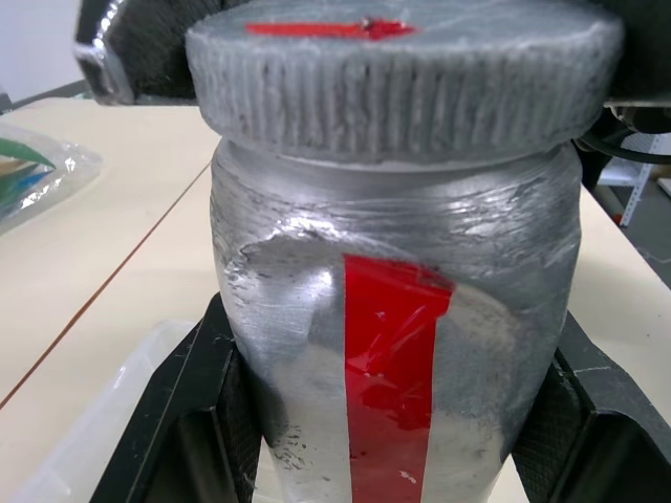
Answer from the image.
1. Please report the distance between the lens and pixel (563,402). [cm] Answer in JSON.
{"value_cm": 6.0}
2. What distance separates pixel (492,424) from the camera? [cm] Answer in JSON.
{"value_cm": 6.2}
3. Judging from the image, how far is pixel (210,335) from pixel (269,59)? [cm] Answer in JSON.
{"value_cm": 4.4}
